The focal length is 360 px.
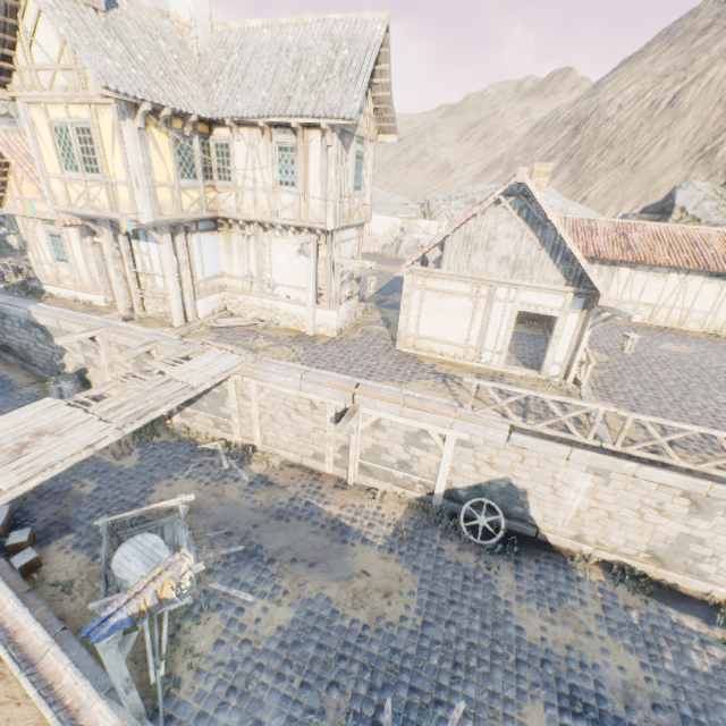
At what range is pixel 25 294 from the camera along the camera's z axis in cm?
1620

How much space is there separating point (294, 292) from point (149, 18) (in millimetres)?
9307

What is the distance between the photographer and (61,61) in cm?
951

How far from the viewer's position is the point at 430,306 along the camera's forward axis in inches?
490

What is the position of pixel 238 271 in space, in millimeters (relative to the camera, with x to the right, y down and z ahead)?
(-5034, -3701, 14711)

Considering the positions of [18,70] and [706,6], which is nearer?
[18,70]

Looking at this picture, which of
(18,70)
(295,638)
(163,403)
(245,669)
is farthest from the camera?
(18,70)

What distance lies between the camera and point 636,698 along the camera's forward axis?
23.7 ft

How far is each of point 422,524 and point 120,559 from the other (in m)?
7.39

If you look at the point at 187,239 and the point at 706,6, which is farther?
the point at 706,6

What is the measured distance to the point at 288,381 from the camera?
36.5ft

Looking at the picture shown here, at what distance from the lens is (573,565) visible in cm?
955

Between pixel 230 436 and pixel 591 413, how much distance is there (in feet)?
38.3

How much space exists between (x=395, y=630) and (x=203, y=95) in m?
16.1

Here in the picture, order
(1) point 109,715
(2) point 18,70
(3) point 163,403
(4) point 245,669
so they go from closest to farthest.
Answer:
(1) point 109,715 < (4) point 245,669 < (3) point 163,403 < (2) point 18,70

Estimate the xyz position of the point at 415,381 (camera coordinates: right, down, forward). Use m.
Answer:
(1.66, 0.59, 11.41)

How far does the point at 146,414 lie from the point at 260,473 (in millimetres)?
4387

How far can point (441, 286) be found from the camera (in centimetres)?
1203

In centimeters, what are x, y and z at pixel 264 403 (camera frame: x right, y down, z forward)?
(-325, 133, 1201)

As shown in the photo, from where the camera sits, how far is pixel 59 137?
10555 mm

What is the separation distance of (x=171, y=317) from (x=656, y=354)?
19.6m

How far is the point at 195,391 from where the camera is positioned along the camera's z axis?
383 inches

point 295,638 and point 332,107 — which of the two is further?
point 332,107
